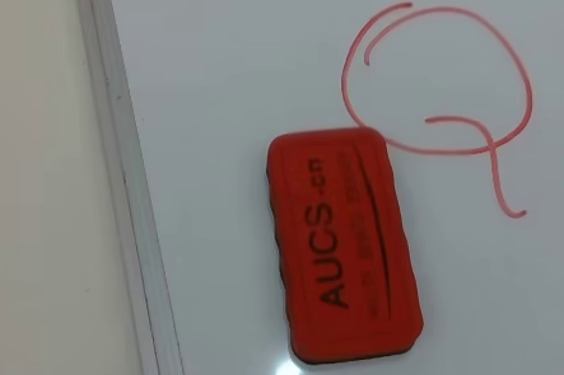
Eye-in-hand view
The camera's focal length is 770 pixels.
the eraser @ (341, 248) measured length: 4.4in
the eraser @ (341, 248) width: 2.3in
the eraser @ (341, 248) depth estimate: 13.8in
